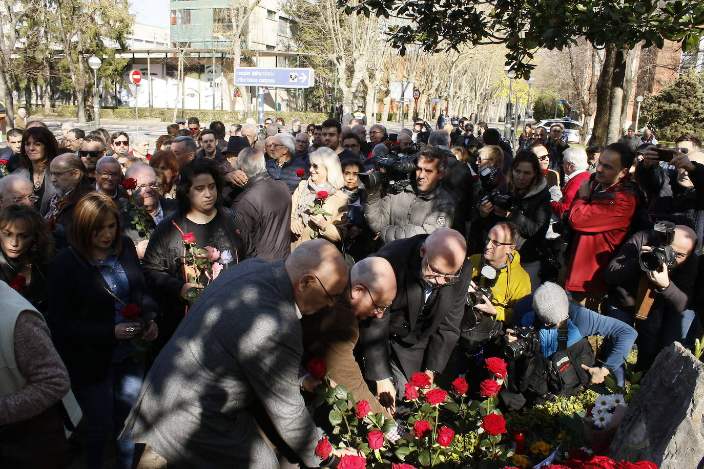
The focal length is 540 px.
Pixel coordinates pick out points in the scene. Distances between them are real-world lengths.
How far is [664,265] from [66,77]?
46668 millimetres

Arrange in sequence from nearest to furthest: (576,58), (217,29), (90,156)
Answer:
(90,156)
(576,58)
(217,29)

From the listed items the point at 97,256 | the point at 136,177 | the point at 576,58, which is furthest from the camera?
the point at 576,58

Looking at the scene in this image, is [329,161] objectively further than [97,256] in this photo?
Yes

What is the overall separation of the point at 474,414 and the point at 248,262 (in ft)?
4.74

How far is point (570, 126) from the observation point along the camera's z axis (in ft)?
116

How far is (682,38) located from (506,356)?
314cm

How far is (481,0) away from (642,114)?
3594cm

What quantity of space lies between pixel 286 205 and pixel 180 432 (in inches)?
115

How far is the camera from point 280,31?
176ft

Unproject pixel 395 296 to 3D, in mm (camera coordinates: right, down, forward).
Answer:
(288, 409, 3527)

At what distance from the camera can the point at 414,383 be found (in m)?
2.71

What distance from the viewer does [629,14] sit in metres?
4.66

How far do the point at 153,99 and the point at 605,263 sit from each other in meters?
53.3

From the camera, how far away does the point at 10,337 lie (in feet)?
7.05

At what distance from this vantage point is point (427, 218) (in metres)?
4.61

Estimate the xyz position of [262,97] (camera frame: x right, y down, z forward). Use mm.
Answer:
(-3792, -5835, 22766)

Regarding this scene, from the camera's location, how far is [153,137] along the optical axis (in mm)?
26438

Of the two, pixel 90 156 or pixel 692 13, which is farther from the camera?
pixel 90 156

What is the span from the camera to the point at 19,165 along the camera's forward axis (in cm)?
630

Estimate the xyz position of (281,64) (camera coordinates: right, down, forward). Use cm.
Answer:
(-694, -1665, 5247)

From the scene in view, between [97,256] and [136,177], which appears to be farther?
[136,177]

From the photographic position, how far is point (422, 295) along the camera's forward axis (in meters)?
3.51
